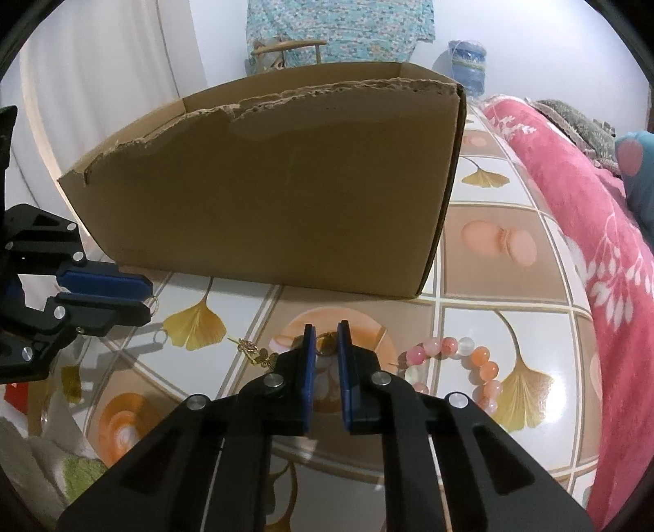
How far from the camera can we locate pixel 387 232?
0.345 feet

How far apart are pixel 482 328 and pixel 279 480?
0.127 meters

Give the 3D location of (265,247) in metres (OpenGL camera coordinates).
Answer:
(-0.030, 0.012, -0.128)

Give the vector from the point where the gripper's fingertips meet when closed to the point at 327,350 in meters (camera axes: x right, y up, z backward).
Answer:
(0.001, -0.004, 0.005)

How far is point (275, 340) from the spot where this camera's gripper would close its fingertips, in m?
0.027

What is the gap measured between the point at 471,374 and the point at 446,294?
0.051 meters

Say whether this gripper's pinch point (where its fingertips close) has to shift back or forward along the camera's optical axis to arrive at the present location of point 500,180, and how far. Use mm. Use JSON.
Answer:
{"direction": "forward", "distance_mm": 60}

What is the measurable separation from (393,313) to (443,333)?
3.0 cm

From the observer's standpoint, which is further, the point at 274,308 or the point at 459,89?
the point at 274,308

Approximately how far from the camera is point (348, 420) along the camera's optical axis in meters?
0.067

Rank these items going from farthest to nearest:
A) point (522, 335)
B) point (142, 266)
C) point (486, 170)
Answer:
point (486, 170), point (142, 266), point (522, 335)

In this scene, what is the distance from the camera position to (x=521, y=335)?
10.2 centimetres

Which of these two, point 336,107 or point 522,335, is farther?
point 522,335

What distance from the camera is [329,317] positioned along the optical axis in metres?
0.137

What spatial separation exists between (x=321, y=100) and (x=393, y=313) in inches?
4.33

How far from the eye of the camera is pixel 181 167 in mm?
94

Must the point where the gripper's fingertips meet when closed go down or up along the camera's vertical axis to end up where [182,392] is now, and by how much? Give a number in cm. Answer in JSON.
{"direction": "down", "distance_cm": 3.1}

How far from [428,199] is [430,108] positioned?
0.118 feet

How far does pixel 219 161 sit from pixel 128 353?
145 millimetres

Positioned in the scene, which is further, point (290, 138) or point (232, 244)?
point (232, 244)

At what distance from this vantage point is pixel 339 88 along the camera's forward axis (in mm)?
63

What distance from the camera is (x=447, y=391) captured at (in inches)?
3.92

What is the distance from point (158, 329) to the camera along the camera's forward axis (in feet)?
0.463

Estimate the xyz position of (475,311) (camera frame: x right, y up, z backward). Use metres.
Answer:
(0.086, -0.023, -0.122)

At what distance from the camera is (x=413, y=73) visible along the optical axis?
0.133 metres

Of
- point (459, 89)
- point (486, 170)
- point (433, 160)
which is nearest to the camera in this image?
point (459, 89)

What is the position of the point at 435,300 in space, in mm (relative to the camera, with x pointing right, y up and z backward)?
(65, -17, -134)
